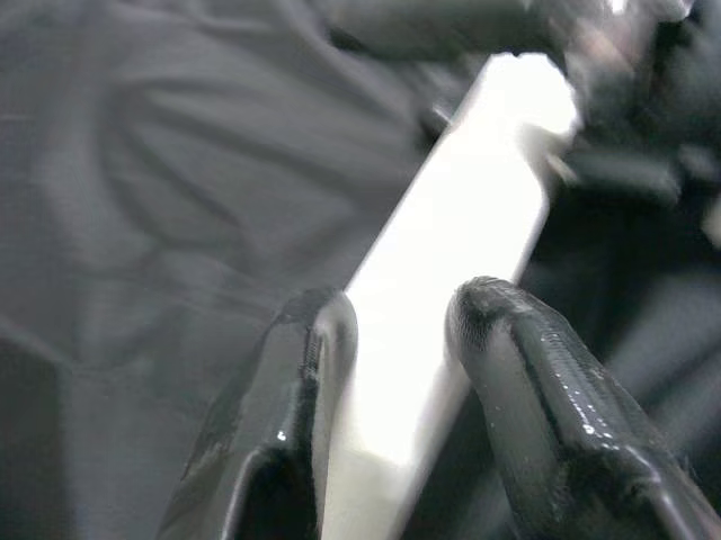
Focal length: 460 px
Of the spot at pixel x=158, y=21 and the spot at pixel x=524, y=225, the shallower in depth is the spot at pixel x=524, y=225.
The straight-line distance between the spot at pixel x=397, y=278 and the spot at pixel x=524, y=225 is 4.2 cm.
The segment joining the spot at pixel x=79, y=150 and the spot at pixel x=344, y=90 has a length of 12.6 cm.
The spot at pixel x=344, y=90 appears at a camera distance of 21.7 cm.
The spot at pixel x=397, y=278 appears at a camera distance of 11.7 cm.
